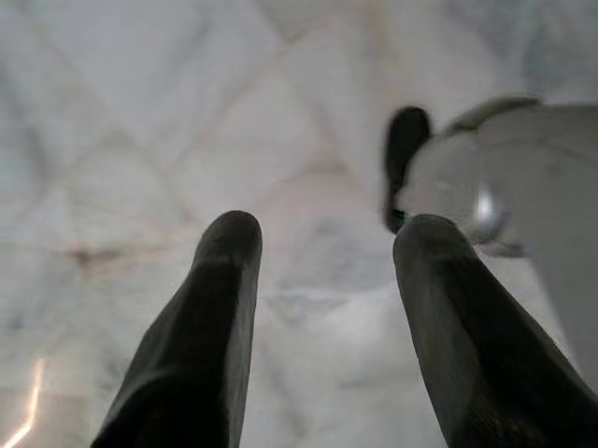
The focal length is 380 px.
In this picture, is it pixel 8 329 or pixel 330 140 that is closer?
pixel 330 140

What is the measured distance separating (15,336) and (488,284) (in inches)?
39.29

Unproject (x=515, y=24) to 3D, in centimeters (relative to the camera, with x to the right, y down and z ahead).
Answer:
(30.5, -28.4, 53.5)

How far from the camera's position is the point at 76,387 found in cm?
82.1

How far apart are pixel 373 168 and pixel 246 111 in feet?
0.715

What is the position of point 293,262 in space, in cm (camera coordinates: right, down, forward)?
(-1.4, 6.9, 64.4)

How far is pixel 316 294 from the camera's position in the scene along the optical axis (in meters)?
0.655

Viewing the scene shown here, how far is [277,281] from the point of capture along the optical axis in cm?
65.6

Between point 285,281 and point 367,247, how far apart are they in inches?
6.01

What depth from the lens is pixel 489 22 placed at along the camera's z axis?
53.6 centimetres

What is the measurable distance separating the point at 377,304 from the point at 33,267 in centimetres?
65.5

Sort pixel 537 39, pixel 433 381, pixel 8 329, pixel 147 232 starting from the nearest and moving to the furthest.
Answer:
pixel 433 381, pixel 537 39, pixel 147 232, pixel 8 329

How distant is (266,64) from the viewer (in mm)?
564

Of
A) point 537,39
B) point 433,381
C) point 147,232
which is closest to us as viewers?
point 433,381

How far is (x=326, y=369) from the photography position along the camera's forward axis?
69.2 centimetres

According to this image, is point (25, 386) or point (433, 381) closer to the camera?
point (433, 381)

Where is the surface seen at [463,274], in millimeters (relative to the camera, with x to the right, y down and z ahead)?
(31, 10, 71)

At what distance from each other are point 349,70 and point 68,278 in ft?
2.067

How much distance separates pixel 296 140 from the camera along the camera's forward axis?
0.594 m

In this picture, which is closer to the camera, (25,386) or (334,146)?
(334,146)

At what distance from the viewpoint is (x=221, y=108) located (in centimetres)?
58.3

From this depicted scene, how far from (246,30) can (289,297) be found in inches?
17.02

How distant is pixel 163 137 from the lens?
0.598 metres
